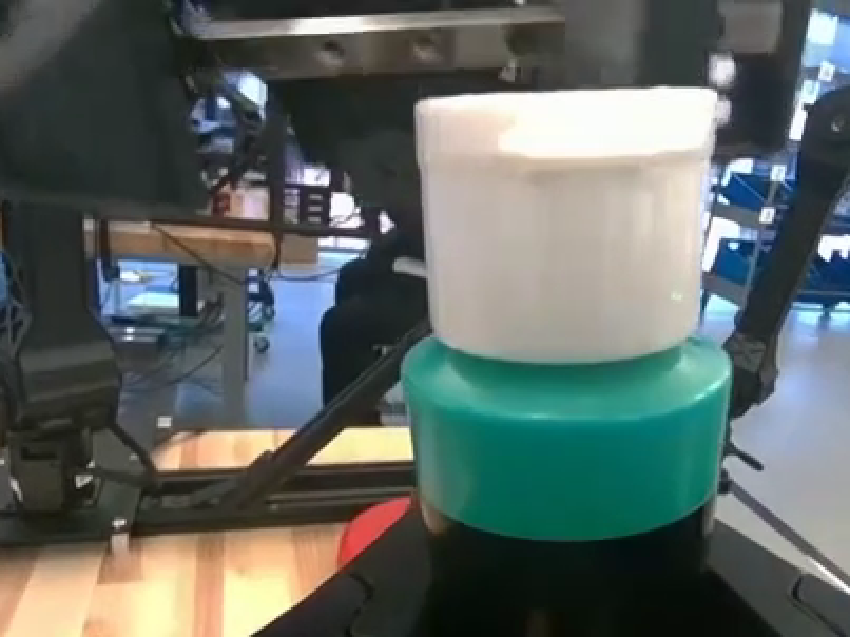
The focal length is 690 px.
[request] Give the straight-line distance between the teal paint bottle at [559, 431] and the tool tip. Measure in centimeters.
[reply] around 5.1 centimeters
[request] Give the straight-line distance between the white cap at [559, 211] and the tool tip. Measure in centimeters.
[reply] around 6.2 centimeters
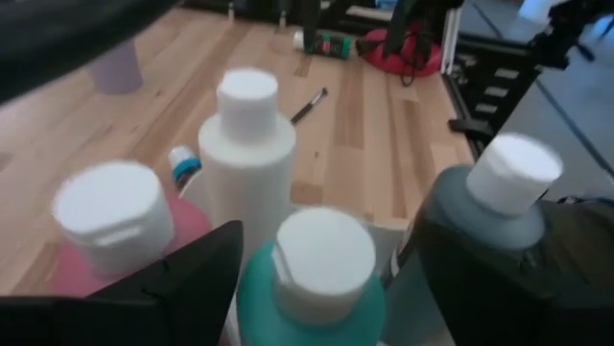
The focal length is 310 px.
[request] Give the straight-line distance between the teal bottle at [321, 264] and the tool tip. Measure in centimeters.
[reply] around 3.2 centimeters
